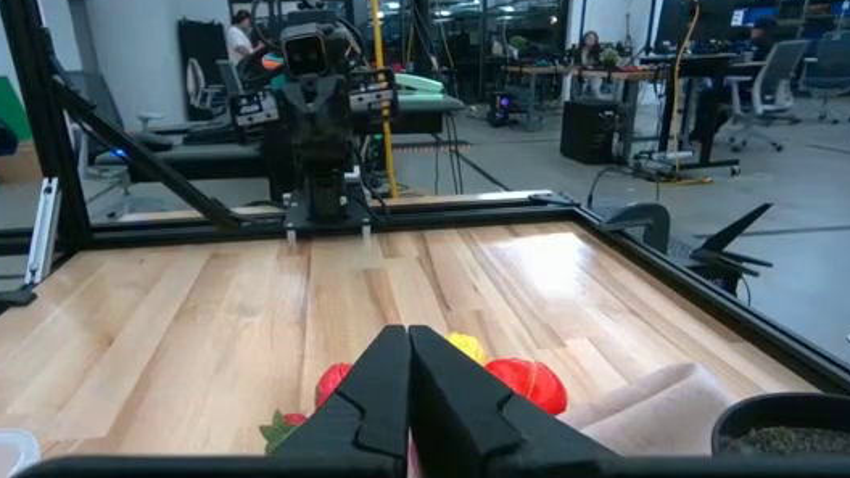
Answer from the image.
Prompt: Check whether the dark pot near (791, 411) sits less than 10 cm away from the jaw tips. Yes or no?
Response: No.

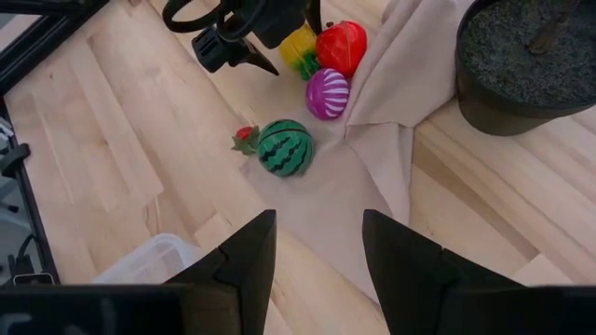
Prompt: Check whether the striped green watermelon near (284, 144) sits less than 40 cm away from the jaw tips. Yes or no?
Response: Yes.

